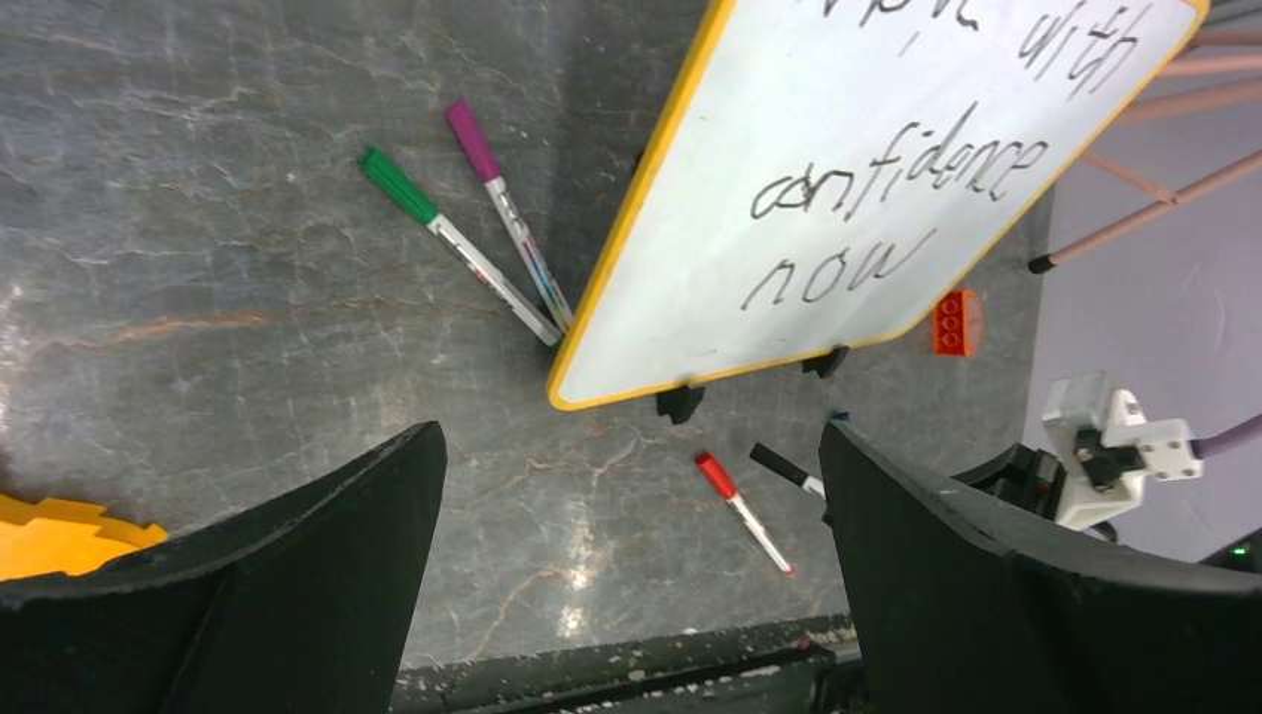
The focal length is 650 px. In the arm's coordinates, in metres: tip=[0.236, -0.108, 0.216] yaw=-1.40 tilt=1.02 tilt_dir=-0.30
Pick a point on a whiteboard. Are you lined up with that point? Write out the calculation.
Whiteboard: at (874, 125)
Spot straight below the gripper: (381, 391)
Gap right in the image ≈ 0.172 m
Gap up in the image ≈ 0.122 m
Image right, in the arm's axes = (cos(yaw), sin(yaw)) = (cos(-1.40), sin(-1.40)) = (0.170, -0.985)
Image up, in the arm's axes = (-sin(yaw), cos(yaw)) = (0.985, 0.170)
Move = gap right × image right + gap up × image up = 0.172 × (0.170, -0.985) + 0.122 × (0.985, 0.170) = (0.149, -0.149) m
Target = tip + move = (0.236, -0.108) + (0.149, -0.149) = (0.385, -0.257) m
Distance to move = √(0.149² + (-0.149)²) = 0.211 m
Lined up (within 0.02 m)? 0.211 ≥ 0.02, so no
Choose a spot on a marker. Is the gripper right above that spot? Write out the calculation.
Marker: at (383, 171)
Spot straight below the gripper: (381, 391)
Gap right in the image ≈ -0.004 m
Gap up in the image ≈ 0.103 m
Image right, in the arm's axes = (cos(yaw), sin(yaw)) = (cos(-1.40), sin(-1.40)) = (0.170, -0.985)
Image up, in the arm's axes = (-sin(yaw), cos(yaw)) = (0.985, 0.170)
Move = gap right × image right + gap up × image up = -0.004 × (0.170, -0.985) + 0.103 × (0.985, 0.170) = (0.101, 0.021) m
Target = tip + move = (0.236, -0.108) + (0.101, 0.021) = (0.337, -0.087) m
Distance to move = √(0.101² + 0.021²) = 0.103 m
Lined up (within 0.02 m)? 0.103 ≥ 0.02, so no
